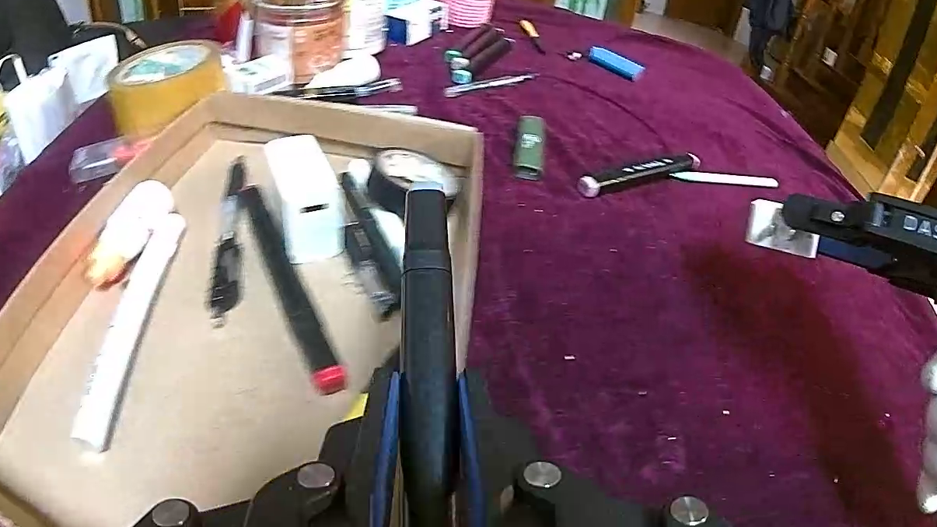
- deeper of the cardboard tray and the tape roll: The tape roll
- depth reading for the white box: 227 mm
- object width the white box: 30 mm
